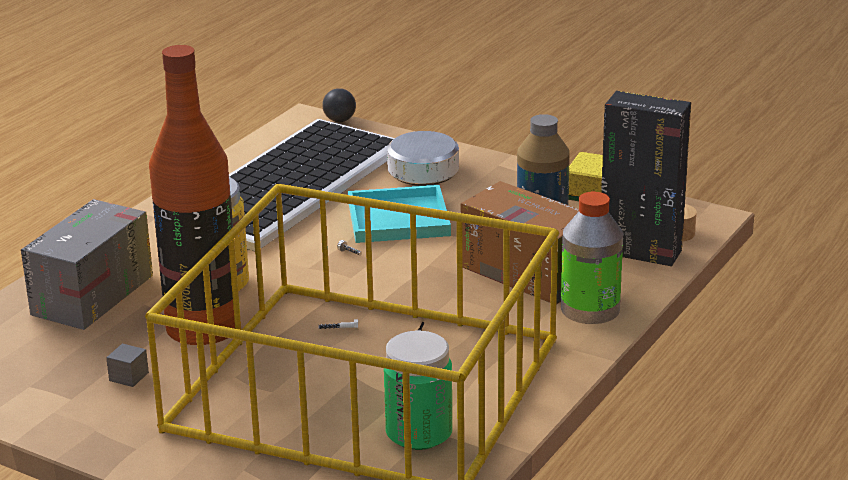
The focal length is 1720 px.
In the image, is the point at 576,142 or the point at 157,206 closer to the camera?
the point at 157,206

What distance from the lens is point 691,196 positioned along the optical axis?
12.088 ft

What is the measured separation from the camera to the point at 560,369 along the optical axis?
5.483 feet

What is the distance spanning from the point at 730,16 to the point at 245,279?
9.958 ft

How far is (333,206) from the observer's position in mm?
1981

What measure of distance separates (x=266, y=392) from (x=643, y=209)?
0.46 metres

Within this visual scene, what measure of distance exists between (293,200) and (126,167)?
77.53 inches

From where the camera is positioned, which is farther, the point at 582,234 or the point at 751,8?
the point at 751,8

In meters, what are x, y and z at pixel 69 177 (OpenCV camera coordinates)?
(-0.786, -0.139, 3.815)

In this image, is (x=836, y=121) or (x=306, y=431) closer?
(x=306, y=431)

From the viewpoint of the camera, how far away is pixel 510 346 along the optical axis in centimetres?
170.9

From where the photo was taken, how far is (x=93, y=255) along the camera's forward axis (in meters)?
1.74

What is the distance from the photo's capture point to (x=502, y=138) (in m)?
3.96

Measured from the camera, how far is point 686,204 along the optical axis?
191.1 centimetres

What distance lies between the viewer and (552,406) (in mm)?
1616

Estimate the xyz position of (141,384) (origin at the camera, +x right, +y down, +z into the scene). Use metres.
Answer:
(-0.273, 0.139, 1.660)

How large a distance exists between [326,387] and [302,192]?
21.0 cm
